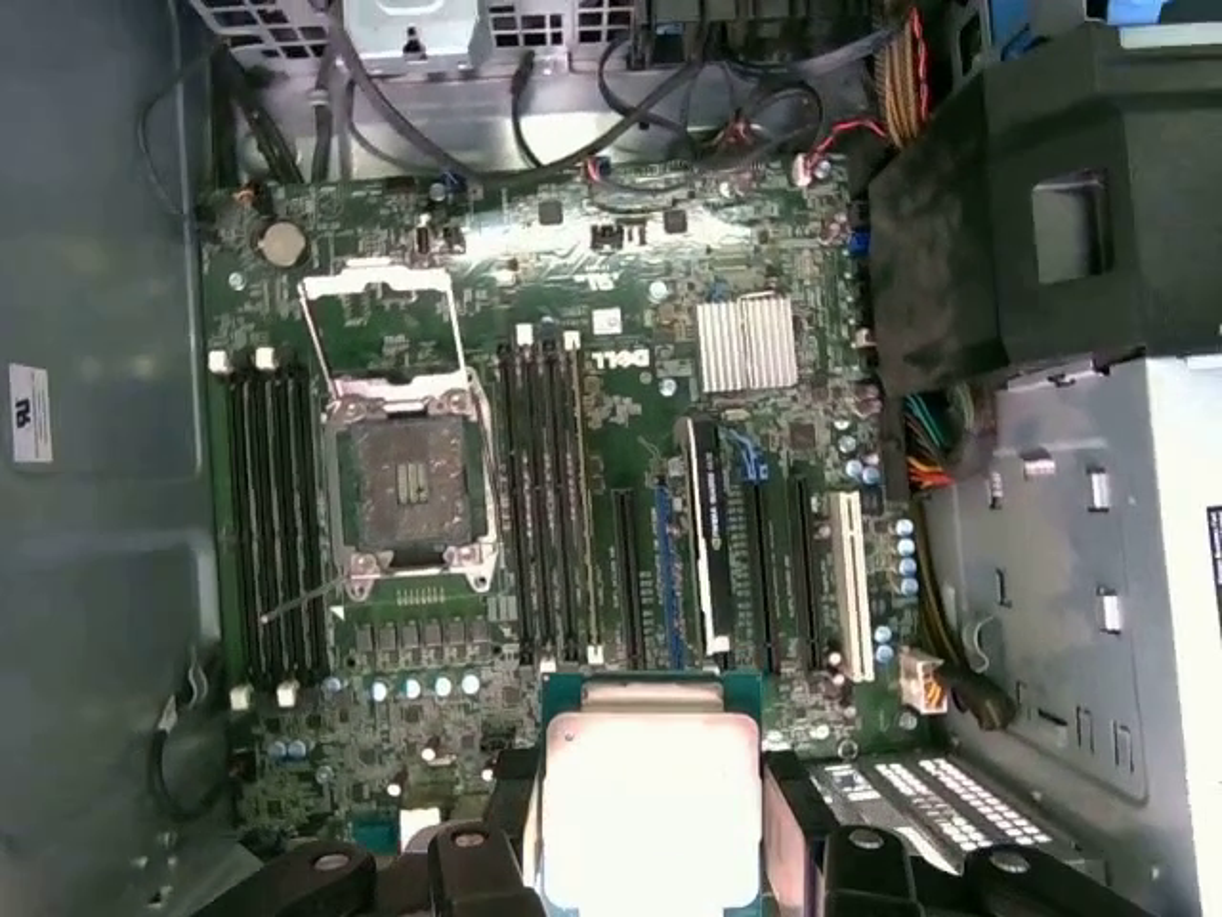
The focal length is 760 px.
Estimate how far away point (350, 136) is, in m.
0.365
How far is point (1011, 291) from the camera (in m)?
0.240
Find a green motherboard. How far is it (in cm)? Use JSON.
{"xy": [554, 428], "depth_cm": 34.6}
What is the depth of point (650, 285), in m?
0.354
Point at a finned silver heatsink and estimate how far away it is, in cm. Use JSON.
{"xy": [749, 354], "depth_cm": 34.8}
